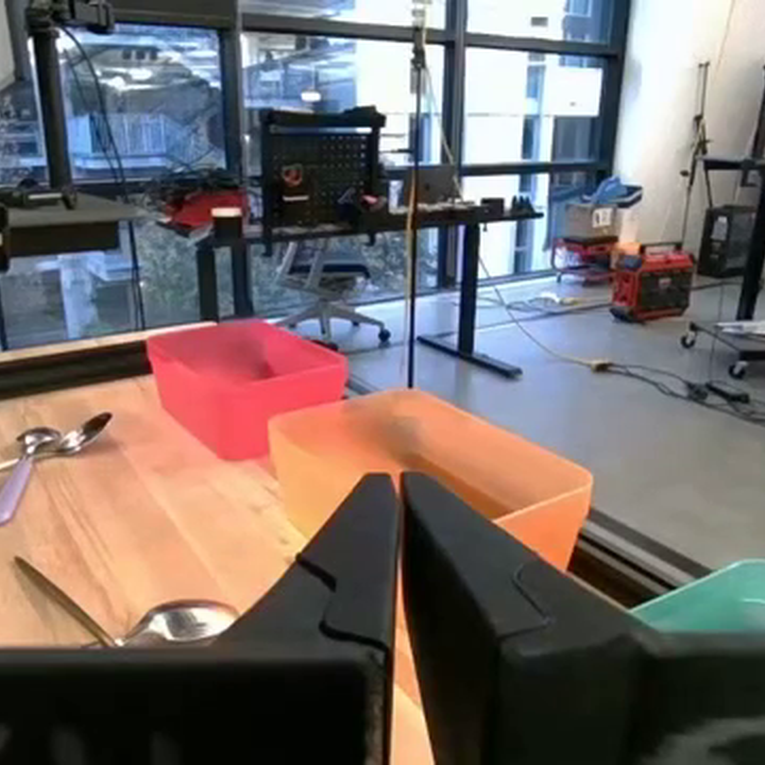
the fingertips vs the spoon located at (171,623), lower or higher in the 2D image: Higher.
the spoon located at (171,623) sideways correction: 3.8 inches to the left.
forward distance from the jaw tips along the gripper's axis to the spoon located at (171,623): 8.0 inches.
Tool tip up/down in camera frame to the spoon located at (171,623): Down.
